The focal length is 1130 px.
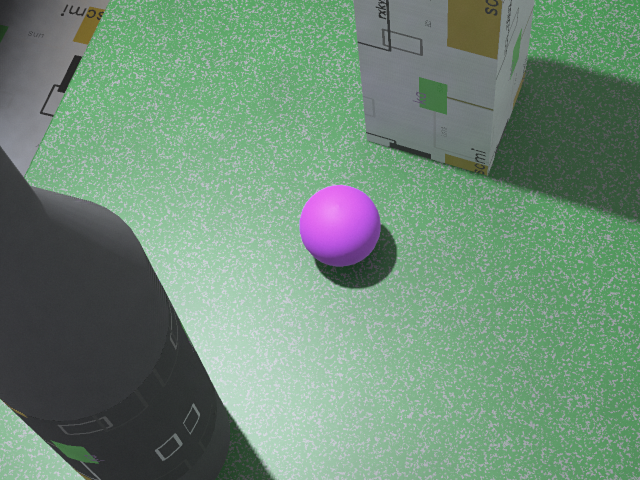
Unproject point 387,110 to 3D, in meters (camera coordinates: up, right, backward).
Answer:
(0.069, 0.036, -0.605)

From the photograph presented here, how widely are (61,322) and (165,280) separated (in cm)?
23.7

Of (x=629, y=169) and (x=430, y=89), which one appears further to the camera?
(x=629, y=169)

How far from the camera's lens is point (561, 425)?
559mm

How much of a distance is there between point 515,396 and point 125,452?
20.5 centimetres

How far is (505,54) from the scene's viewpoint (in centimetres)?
54.6

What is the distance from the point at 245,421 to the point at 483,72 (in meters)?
0.210

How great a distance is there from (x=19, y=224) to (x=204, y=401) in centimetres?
18.3

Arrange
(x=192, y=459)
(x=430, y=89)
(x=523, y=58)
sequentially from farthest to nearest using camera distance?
1. (x=523, y=58)
2. (x=430, y=89)
3. (x=192, y=459)

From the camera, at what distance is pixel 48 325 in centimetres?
37.5

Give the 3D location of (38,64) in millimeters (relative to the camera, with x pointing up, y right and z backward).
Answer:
(264, -424, -1706)

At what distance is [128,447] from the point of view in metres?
0.464

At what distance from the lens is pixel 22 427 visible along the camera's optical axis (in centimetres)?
58.3

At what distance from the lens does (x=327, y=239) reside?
0.576 meters

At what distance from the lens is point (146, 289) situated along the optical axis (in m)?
0.404

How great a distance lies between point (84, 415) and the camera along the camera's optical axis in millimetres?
421

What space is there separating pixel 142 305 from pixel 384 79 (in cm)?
22.8

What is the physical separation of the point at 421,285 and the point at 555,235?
7.7 centimetres

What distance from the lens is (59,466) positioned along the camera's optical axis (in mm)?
572

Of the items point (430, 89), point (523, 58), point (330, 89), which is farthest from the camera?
point (330, 89)

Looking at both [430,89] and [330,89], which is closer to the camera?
[430,89]

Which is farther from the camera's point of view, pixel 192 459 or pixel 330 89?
pixel 330 89

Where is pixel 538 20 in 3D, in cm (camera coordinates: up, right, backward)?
(13.0, 12.9, -66.9)
